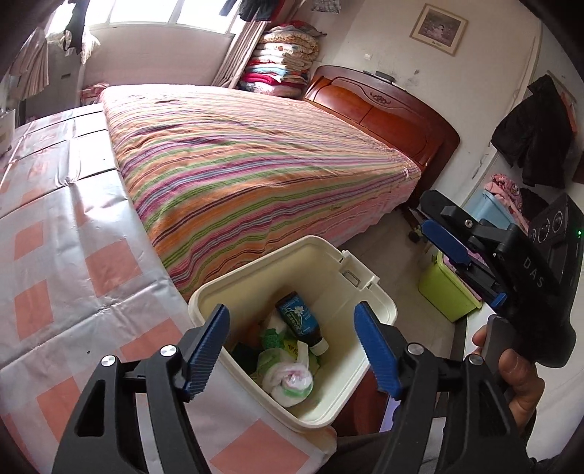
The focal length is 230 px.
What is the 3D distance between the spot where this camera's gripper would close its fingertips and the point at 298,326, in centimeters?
22.2

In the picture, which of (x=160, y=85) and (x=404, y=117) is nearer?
(x=160, y=85)

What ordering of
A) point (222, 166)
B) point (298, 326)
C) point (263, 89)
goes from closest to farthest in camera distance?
point (298, 326)
point (222, 166)
point (263, 89)

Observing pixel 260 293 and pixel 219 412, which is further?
pixel 260 293

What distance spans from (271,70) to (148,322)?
266.6 cm

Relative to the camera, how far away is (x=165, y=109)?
54.0 centimetres

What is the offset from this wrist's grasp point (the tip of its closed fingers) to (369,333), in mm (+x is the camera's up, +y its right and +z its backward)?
(-5, 36, 36)

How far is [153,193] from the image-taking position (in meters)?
0.279

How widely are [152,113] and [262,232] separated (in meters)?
0.539

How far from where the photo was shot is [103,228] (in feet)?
0.639

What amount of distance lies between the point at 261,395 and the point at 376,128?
7.111 feet

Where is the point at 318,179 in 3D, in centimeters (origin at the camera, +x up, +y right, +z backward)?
(16.2, 6.4, -51.4)

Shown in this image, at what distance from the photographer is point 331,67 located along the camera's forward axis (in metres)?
1.856

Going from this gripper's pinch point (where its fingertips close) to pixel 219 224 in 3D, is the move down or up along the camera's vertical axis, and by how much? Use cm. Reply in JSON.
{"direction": "up", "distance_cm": 7.0}

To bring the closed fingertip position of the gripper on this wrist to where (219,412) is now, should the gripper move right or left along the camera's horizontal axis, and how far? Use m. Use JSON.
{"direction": "left", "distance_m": 0.054}

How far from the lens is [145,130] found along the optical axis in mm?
394

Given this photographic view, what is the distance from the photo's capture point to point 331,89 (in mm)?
1912

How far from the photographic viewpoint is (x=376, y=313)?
0.949ft

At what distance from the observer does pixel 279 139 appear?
2.001 feet

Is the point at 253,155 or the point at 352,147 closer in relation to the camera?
the point at 253,155

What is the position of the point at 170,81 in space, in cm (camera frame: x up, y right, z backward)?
(189.7, -138.6, -174.1)

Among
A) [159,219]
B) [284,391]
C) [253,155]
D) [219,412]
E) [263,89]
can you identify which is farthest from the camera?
[263,89]

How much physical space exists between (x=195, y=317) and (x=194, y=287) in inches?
5.31

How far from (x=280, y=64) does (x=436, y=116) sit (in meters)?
1.678

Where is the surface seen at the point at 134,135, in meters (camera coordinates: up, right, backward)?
(0.260, -0.363, -0.373)

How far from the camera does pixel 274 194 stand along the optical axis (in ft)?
1.296

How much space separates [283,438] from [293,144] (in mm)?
669
